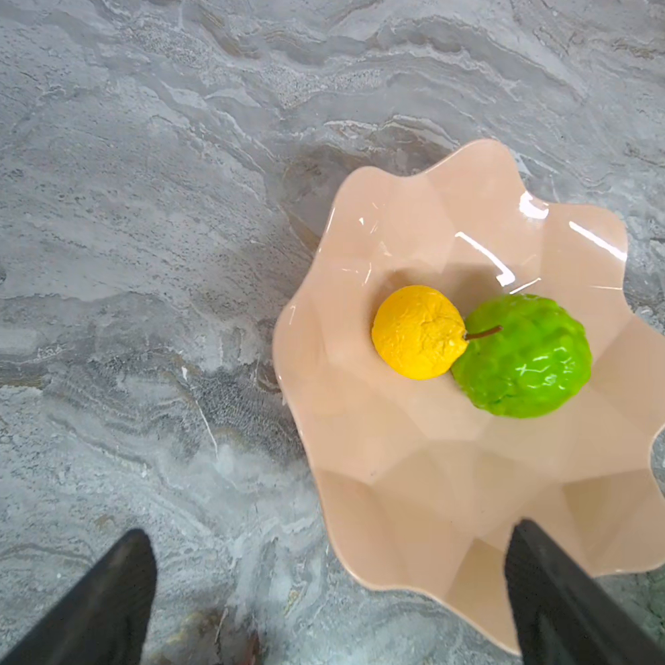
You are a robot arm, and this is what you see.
<question>How should I move, left or right, to get my gripper in line with the bumpy green ball at (525, 355)?</question>
<answer>Right.</answer>
<question>Is the fruit bowl at (431, 489) on the left or right of the gripper as seen in the photo?</question>
<answer>Right.</answer>
<question>State the lateral offset of the yellow fruit at (418, 331) with respect to the gripper tips.</question>
<answer>51mm right.</answer>
